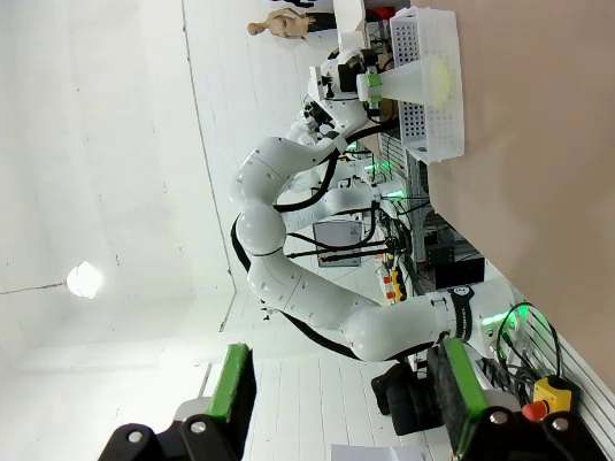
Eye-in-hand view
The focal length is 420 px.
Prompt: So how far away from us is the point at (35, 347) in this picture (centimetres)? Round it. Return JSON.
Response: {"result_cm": 403}

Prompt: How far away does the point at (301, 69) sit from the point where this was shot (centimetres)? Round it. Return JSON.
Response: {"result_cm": 440}

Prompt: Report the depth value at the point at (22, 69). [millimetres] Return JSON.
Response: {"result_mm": 3936}

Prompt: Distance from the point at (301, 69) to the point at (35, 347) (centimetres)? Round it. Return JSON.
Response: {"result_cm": 447}

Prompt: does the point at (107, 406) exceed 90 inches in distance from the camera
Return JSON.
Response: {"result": true}

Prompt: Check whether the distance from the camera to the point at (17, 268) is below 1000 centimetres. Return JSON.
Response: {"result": true}

